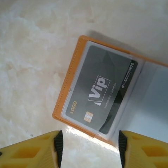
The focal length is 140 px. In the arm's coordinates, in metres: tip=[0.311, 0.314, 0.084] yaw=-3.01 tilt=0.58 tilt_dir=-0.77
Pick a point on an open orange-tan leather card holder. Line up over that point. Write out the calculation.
Open orange-tan leather card holder: at (167, 104)
Spot straight below the gripper: (111, 117)
Error right in the image: about 0.054 m
Error up in the image: about 0.017 m
Image right, in the arm's axes = (cos(yaw), sin(yaw)) = (cos(-3.01), sin(-3.01)) = (-0.991, -0.131)
Image up, in the arm's axes = (-sin(yaw), cos(yaw)) = (0.131, -0.991)
Move = error right * image right + error up * image up = 0.054 * (-0.991, -0.131) + 0.017 * (0.131, -0.991) = (-0.051, -0.024) m
New position = tip + move = (0.311, 0.314) + (-0.051, -0.024) = (0.260, 0.290) m
Distance to move = sqrt((-0.051)^2 + (-0.024)^2) = 0.056 m
Lined up before the move (within 0.02 m)? 0.056 >= 0.02, so no
